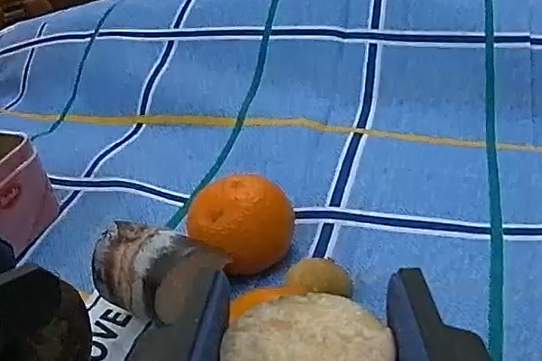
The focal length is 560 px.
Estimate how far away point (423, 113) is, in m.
0.34
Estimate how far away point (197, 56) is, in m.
0.40
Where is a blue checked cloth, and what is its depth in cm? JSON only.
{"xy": [420, 121], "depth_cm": 33.4}
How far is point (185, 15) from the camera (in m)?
0.42
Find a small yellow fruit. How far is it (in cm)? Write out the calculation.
Position in the image: (315, 275)
Edge pixels: (289, 270), (351, 280)
Size in pixels = sqrt((351 - 289)**2 + (280 - 270)**2) = 63 px
Real size ~ 2.4 cm
Depth = focal length * real size / size in pixels = 560 * 2.4 / 63 = 21.3 cm
